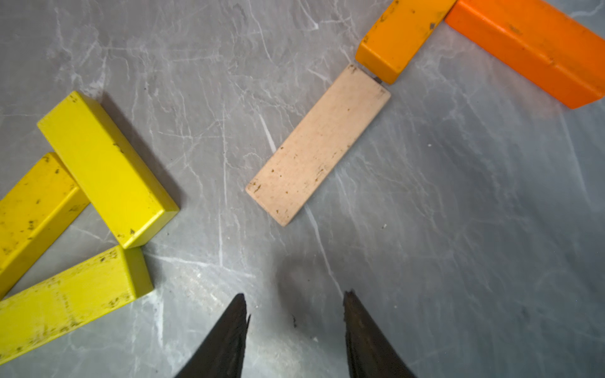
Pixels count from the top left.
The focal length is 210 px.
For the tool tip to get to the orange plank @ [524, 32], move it 0.129 metres to the right, 0.106 metres up and 0.082 metres forward.
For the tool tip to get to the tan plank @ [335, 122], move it 0.020 metres to the right, 0.064 metres up and 0.058 metres forward.
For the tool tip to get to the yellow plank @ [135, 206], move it 0.089 metres to the left, 0.026 metres up and 0.036 metres forward.
